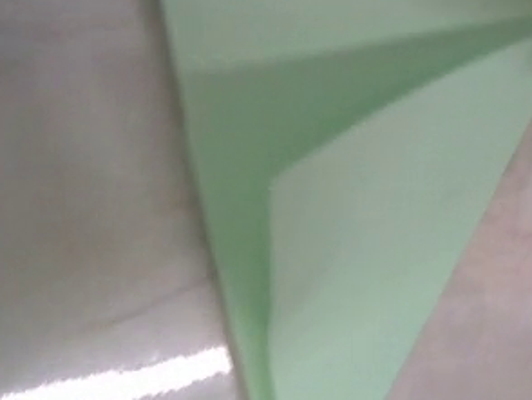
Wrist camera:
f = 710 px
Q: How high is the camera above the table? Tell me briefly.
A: The lens's height over the table is 12.6 centimeters.
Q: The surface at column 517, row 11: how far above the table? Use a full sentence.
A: Measured up from the table, the surface at column 517, row 11 is at 0.0 centimeters.
